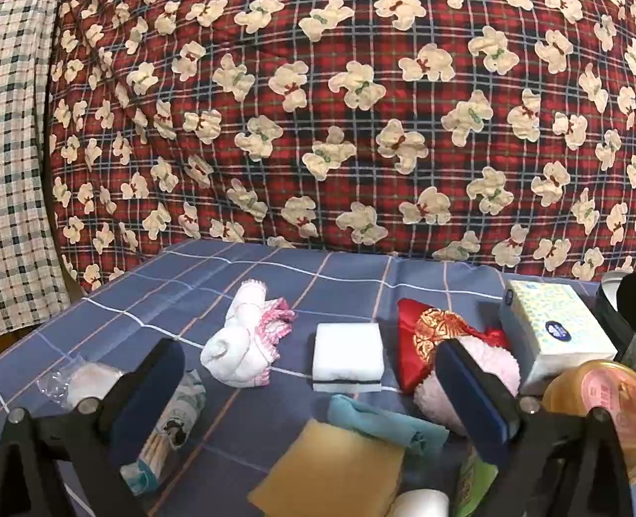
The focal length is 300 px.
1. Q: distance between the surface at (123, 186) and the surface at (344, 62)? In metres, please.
Around 0.523 metres, point to point.
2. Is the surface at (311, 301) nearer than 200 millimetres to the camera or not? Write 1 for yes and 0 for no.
0
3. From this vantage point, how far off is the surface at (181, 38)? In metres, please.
Roughly 0.377 metres.
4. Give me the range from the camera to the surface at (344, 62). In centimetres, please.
Its depth is about 35.0 centimetres.
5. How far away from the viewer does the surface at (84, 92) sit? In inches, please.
Around 19.0 inches.
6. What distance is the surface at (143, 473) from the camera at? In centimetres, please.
The surface at (143, 473) sits about 10.7 centimetres away.
